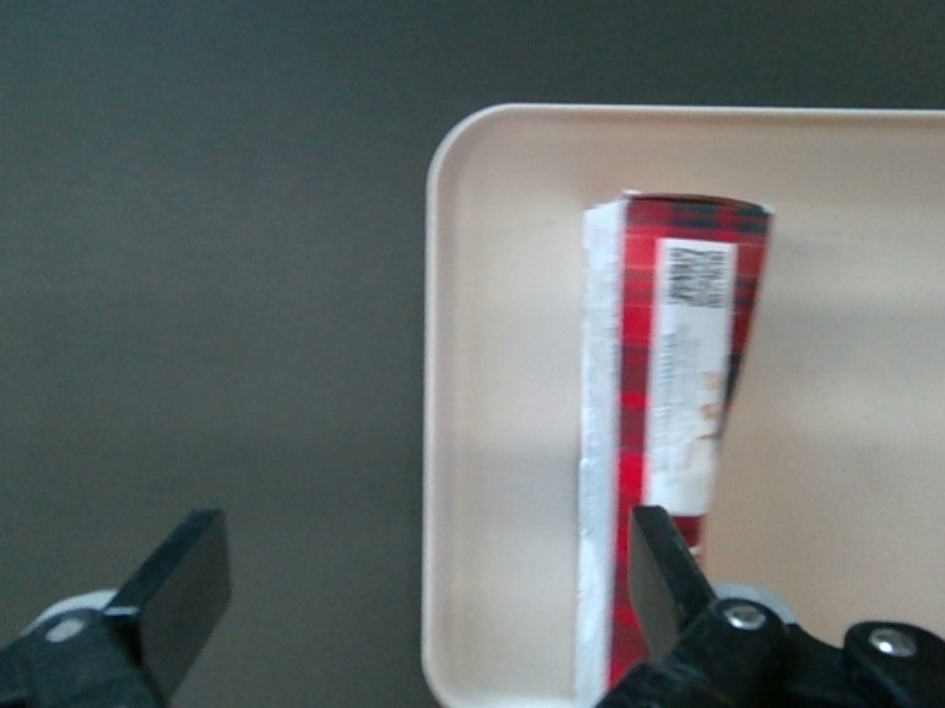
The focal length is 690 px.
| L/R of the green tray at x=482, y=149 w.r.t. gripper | Green tray not visible |
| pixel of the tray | x=896, y=212 |
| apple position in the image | Not in frame |
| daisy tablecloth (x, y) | No daisy tablecloth visible |
